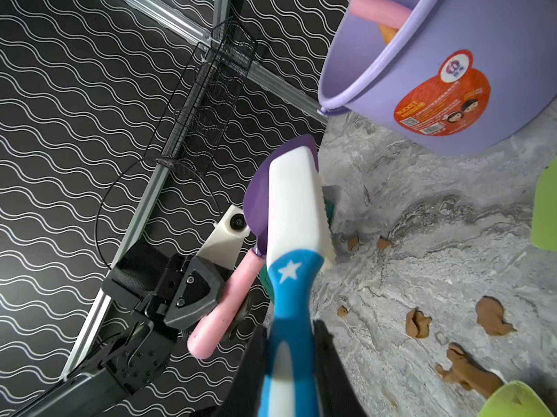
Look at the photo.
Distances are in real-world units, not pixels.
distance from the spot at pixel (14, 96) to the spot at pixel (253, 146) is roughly 54.5 centimetres
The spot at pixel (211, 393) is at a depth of 66.0 centimetres.
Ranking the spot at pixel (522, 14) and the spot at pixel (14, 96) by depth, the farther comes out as the spot at pixel (14, 96).
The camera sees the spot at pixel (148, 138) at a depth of 63.1 centimetres.
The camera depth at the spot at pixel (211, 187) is 68.5 centimetres.
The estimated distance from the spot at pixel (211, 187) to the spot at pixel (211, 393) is 53.3 centimetres.
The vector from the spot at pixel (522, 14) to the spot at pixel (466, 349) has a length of 26.6 centimetres.
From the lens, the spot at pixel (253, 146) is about 73.2 centimetres away.
